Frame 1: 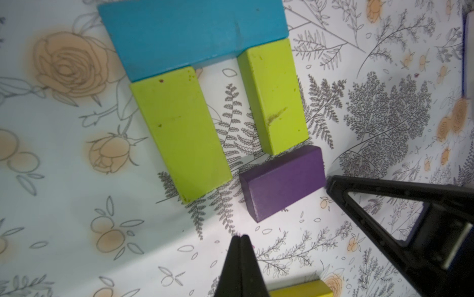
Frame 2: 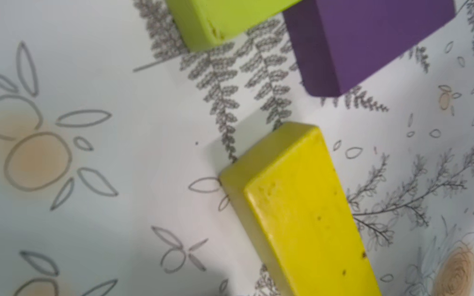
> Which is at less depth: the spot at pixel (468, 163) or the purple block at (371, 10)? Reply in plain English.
The purple block at (371, 10) is closer to the camera.
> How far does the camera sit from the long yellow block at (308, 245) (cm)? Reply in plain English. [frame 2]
Maybe 9.3 centimeters.
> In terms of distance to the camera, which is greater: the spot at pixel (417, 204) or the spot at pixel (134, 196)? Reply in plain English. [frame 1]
I think the spot at pixel (417, 204).
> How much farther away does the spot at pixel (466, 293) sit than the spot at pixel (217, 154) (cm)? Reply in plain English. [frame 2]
Estimated 9.1 centimeters.
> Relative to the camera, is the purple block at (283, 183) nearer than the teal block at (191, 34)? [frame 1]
no
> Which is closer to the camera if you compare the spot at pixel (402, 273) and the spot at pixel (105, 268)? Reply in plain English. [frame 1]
The spot at pixel (105, 268) is closer to the camera.
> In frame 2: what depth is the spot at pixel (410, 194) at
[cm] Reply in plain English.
14.0 centimeters, roughly.
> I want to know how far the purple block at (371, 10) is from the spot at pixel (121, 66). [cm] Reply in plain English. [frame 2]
About 7.0 centimeters, straight-line.
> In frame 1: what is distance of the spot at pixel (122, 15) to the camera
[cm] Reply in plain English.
Estimated at 7.0 centimeters.
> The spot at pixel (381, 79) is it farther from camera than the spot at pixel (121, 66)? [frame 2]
yes
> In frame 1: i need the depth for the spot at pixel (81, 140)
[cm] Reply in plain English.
The depth is 8.2 centimeters.
